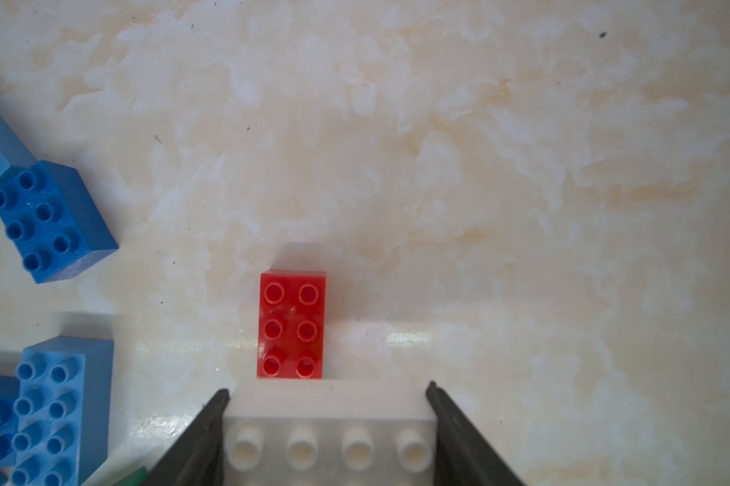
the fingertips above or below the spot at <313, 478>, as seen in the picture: above
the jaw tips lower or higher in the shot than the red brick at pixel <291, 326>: lower
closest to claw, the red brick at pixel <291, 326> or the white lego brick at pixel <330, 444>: the white lego brick
